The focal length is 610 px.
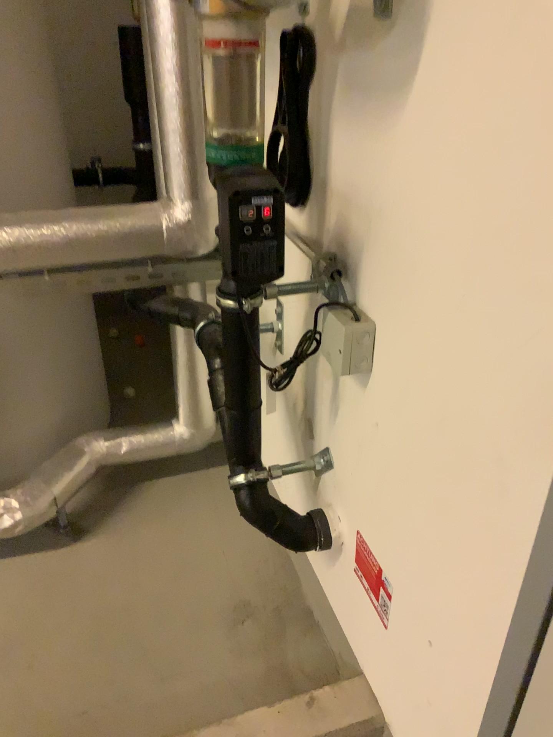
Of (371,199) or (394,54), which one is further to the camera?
(371,199)

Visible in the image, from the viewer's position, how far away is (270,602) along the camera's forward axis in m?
1.40

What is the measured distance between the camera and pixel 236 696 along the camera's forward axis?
1.22m

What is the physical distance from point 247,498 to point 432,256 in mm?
587

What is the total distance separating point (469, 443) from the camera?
2.19 feet

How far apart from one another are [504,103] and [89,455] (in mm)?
1343

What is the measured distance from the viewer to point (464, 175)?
0.60 meters

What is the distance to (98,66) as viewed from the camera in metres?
2.27

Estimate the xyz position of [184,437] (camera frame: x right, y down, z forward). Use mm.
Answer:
(-247, 210, 1671)

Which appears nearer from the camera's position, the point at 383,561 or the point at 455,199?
the point at 455,199

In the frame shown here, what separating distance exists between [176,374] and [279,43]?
3.12ft

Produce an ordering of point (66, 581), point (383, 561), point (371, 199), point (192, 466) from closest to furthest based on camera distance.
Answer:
1. point (371, 199)
2. point (383, 561)
3. point (66, 581)
4. point (192, 466)

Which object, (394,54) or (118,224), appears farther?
(118,224)

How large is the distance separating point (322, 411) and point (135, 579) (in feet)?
2.30

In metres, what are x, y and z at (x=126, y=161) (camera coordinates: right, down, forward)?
(-0.58, -0.78, 2.40)

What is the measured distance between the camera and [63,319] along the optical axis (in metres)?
1.60

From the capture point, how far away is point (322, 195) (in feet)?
3.21

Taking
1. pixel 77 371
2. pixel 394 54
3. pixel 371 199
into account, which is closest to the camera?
pixel 394 54

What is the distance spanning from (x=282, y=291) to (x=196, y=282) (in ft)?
1.24

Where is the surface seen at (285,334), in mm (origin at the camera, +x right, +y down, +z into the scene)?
(18, -48, 1101)

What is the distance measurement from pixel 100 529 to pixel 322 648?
66 cm

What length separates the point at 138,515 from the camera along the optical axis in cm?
166

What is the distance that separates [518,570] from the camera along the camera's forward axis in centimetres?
60
